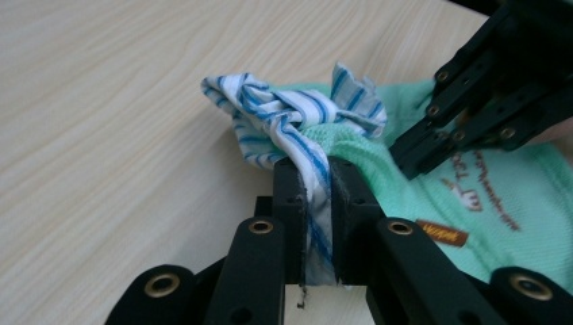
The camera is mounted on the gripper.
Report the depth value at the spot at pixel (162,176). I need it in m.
~0.183 meters
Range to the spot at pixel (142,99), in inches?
~8.4 inches
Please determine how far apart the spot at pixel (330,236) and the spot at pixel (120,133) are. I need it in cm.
~16.8 centimeters
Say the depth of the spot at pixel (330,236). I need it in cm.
~9.3 centimeters
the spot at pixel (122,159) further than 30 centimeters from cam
nope
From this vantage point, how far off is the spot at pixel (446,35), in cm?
~31.0 centimeters
